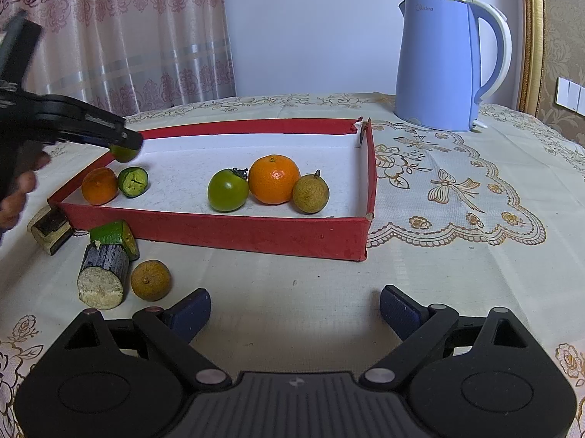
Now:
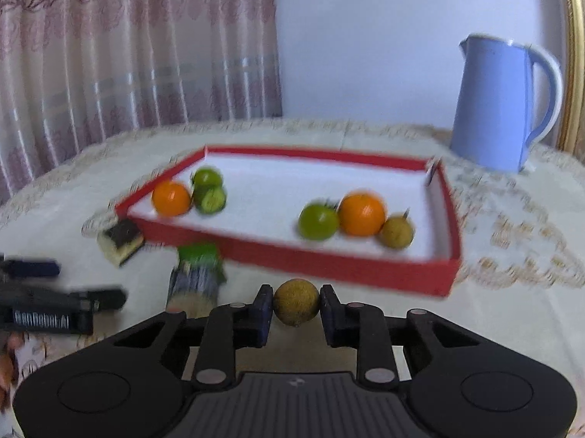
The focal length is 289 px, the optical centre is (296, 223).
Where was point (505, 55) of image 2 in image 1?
[445, 11]
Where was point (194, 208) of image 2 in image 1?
[120, 193]
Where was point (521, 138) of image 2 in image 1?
[469, 95]
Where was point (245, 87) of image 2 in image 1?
[196, 73]
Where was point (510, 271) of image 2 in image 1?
[448, 229]
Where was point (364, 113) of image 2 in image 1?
[316, 89]
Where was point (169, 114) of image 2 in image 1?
[121, 108]
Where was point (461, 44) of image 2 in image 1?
[400, 5]
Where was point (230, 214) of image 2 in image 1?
[151, 194]
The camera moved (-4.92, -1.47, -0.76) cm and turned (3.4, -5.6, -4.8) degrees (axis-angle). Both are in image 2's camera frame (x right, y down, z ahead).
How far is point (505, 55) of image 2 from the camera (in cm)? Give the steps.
Same point in image 1: (445, 11)
Lens distortion: too large to triangulate
Estimated depth ≈ 29.5 cm
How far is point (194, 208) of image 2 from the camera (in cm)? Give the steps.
Same point in image 1: (120, 193)
Lens distortion: too large to triangulate
Estimated depth ≈ 29.4 cm
